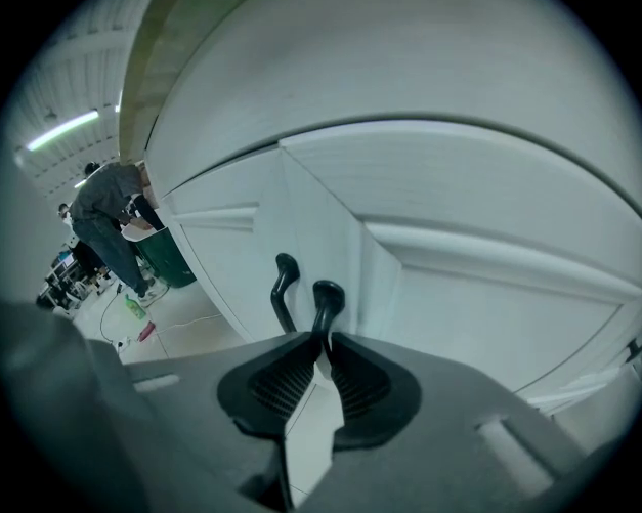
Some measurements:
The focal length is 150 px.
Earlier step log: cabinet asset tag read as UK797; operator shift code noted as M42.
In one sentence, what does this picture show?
A wide-angle view shows a gripper reaching for the black handles of a white cabinet while a person bends over in the background.
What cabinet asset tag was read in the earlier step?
The cabinet asset tag was read as UK797.
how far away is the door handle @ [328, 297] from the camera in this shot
0.102 metres
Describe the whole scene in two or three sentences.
A gripper with black ribbed fingertips is positioned at the dark curved handles of a white cabinet with panelled doors. In the background on the left, a person in dark clothing bends over near a large green container, with a green item and a red item on the pale tiled floor. Bright strip lights hang from the ceiling above.
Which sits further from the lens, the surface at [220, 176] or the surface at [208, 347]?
The surface at [208, 347]
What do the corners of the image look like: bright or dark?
Dark, nearly black
